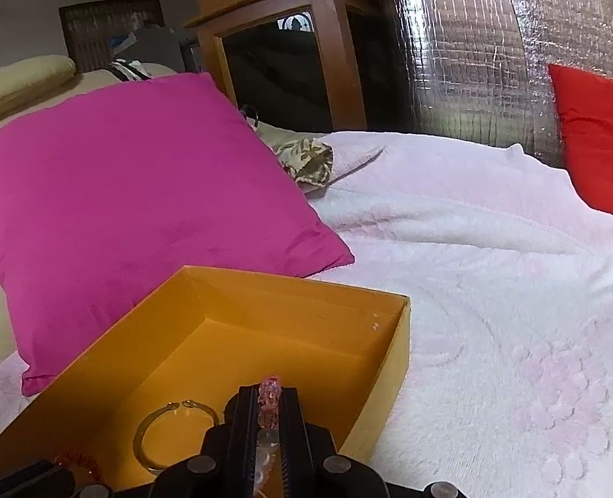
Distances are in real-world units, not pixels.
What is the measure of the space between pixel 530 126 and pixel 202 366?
887mm

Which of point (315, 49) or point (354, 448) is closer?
point (354, 448)

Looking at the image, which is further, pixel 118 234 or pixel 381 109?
pixel 381 109

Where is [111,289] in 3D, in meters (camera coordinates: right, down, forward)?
(-0.170, 0.031, 0.268)

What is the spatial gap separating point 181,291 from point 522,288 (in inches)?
12.86

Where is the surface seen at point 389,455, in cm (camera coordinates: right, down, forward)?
(5.2, 11.6, 17.2)

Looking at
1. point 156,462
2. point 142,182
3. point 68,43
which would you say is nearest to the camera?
point 156,462

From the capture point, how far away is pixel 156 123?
1.193 feet

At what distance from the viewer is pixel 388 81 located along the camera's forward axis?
830 mm

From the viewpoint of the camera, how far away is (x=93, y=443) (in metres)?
0.193

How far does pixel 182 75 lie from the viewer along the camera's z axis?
1.498 ft

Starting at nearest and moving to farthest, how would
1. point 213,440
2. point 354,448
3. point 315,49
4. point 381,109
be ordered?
point 213,440
point 354,448
point 315,49
point 381,109

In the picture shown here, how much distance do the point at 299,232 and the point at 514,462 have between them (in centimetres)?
29.4

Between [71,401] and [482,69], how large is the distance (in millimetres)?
975

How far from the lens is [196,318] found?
30.6cm

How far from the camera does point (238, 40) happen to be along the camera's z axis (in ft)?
2.512

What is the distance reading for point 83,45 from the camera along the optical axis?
3034 millimetres

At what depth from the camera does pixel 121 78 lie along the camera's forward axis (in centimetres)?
65.0

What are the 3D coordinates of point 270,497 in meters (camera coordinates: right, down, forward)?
(-0.017, 0.135, 0.154)

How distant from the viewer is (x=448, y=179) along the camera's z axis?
442 millimetres

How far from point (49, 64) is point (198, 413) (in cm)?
70.7

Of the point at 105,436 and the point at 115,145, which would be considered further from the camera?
the point at 115,145

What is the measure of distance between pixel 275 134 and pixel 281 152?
0.243 m
